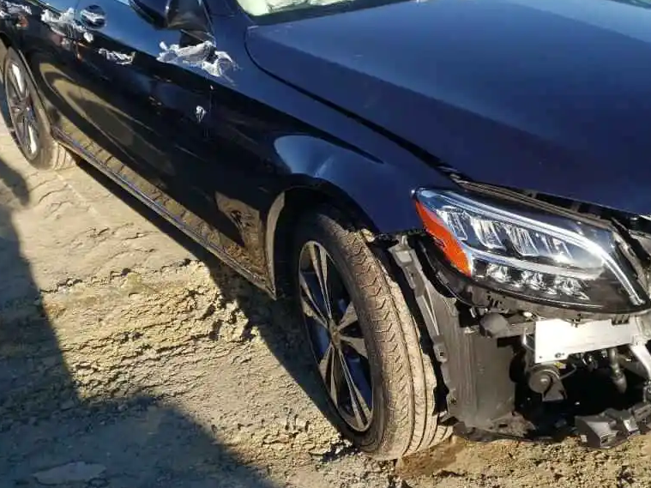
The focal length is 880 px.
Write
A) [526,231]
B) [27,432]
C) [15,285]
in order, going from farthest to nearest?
[15,285]
[27,432]
[526,231]

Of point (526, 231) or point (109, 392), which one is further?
point (109, 392)

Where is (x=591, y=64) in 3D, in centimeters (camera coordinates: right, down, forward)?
(79, -53, 255)

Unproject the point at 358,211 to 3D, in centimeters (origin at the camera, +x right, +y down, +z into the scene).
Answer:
(9, -9, 241)

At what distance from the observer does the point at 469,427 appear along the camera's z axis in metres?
2.43

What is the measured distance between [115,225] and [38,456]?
1936 mm

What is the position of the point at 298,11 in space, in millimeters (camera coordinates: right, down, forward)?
(-99, -833, 3106)

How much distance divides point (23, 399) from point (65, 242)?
1427 millimetres

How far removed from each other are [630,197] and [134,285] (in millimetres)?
2663

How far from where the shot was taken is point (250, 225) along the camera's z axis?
3046mm

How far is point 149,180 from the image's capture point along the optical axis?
152 inches

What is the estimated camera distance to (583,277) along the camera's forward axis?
2092 millimetres

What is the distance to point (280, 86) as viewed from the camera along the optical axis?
2768 mm

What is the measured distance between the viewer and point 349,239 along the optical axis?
2.51 m

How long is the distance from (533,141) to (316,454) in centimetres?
134

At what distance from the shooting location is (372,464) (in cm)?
288

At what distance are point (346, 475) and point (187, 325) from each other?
1215 millimetres

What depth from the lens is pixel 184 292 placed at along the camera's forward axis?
13.3 feet

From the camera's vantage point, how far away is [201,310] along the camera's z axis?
153 inches

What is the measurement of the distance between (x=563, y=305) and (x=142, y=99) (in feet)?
6.79

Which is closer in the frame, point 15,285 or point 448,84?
point 448,84

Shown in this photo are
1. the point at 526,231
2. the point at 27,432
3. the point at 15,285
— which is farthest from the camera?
the point at 15,285

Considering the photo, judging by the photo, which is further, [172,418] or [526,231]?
[172,418]
